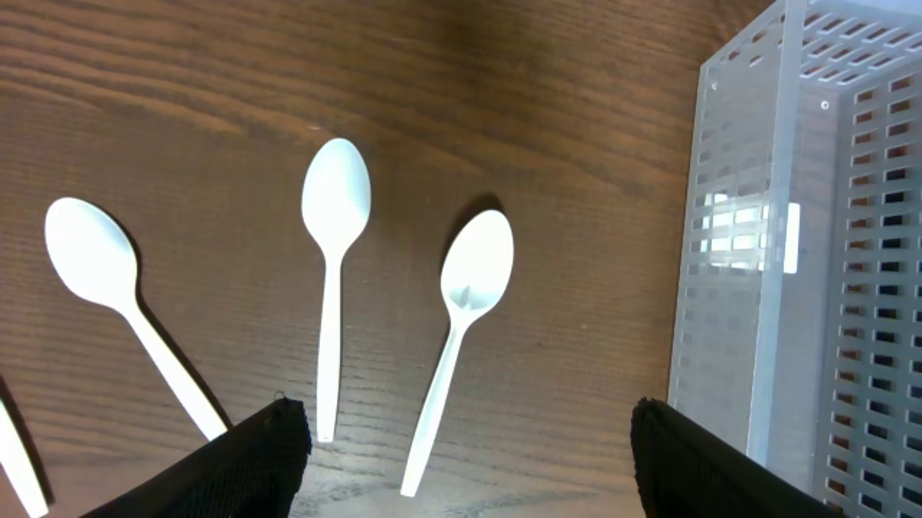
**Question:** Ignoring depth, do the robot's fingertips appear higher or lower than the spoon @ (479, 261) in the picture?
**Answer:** lower

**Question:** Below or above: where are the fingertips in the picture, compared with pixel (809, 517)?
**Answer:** above

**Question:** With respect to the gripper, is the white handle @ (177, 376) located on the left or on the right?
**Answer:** left

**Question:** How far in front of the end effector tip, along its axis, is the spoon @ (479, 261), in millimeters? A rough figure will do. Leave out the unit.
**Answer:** 167

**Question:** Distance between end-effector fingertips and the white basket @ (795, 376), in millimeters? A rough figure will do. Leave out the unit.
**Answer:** 301

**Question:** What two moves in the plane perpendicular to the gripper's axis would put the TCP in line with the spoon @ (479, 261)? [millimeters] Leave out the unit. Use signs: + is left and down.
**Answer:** [-9, 45]

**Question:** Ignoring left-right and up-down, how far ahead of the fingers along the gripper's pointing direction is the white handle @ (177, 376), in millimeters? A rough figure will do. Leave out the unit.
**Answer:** 126

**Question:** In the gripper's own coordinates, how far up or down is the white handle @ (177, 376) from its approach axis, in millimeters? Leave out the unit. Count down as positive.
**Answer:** 94

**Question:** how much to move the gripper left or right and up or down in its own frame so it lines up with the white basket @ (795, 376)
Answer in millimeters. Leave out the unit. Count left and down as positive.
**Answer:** [-215, 128]

